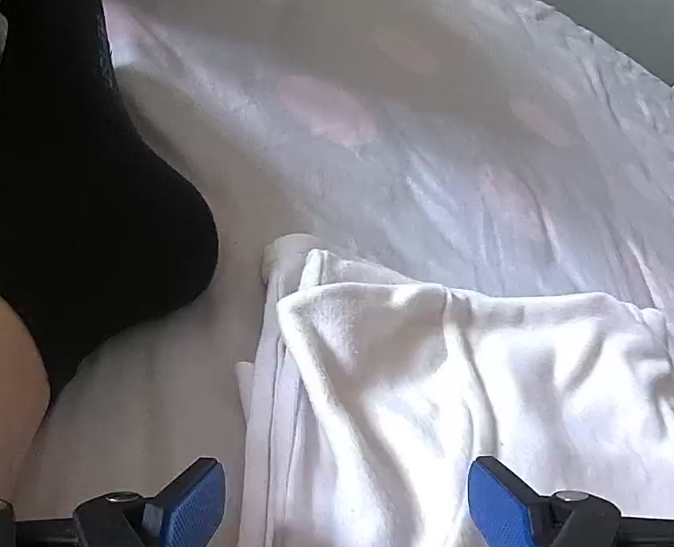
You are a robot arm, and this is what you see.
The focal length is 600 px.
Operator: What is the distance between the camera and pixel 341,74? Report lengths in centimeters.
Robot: 43.9
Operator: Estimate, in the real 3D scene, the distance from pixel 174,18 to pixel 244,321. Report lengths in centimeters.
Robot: 26.6
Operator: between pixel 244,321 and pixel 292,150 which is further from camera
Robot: pixel 292,150
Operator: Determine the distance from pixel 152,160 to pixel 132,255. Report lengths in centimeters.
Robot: 5.2
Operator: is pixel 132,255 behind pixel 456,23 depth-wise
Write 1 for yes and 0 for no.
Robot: 0
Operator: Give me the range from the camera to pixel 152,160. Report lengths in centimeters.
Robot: 25.1
